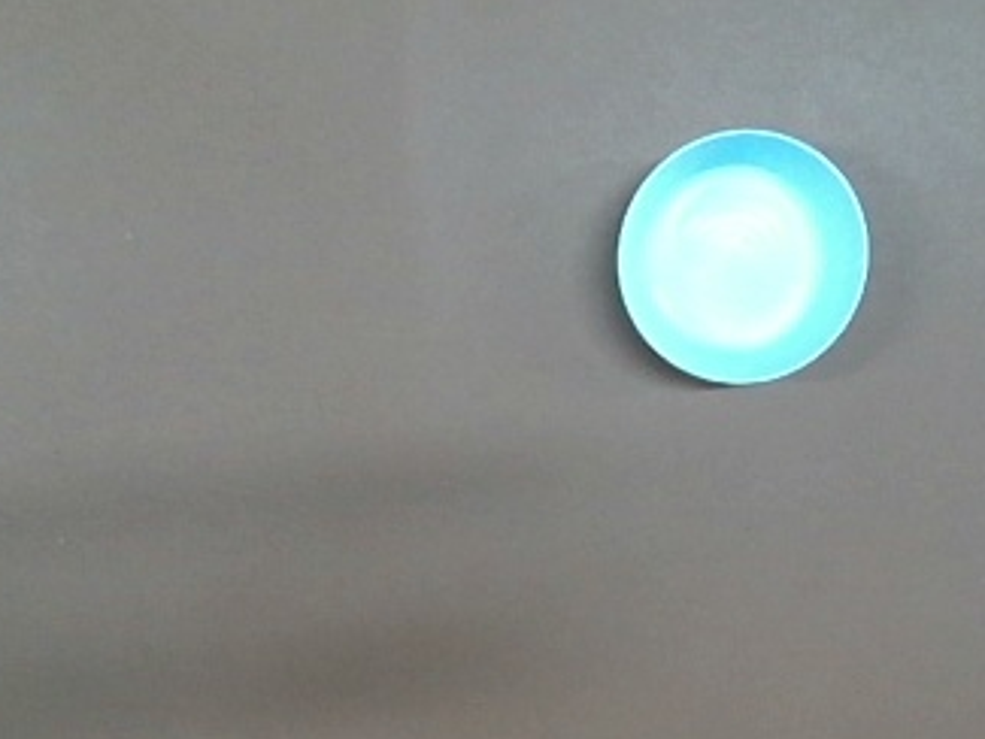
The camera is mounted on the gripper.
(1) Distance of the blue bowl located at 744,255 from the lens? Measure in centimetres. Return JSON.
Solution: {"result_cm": 60.3}
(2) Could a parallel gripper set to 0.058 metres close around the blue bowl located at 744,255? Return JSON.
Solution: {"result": false}
